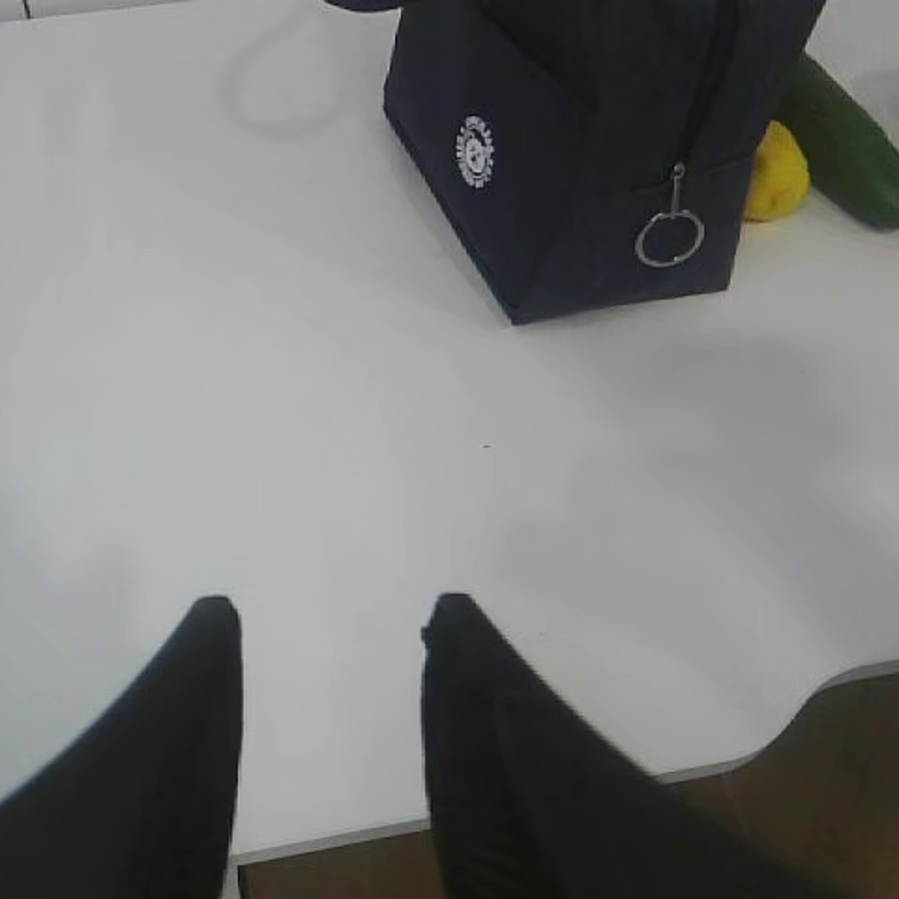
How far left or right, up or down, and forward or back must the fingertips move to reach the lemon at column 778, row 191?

Right by 21.4 cm, up by 1.8 cm, forward by 35.1 cm

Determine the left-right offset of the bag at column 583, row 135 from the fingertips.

Right by 9.8 cm

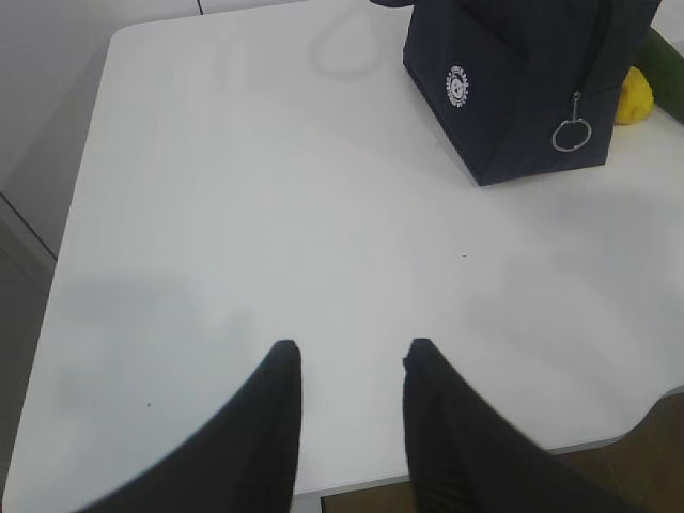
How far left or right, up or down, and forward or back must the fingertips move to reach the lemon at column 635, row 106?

Right by 23.2 cm, up by 2.2 cm, forward by 34.2 cm

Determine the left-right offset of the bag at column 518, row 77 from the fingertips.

Right by 11.3 cm

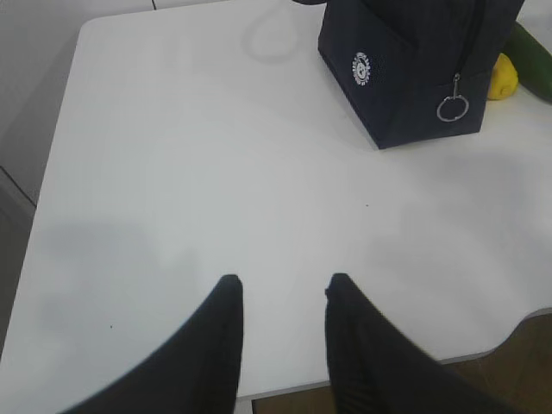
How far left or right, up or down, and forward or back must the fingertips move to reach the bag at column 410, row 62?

Right by 10.6 cm, up by 5.0 cm, forward by 26.8 cm

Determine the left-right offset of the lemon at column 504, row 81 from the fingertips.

Right by 22.5 cm

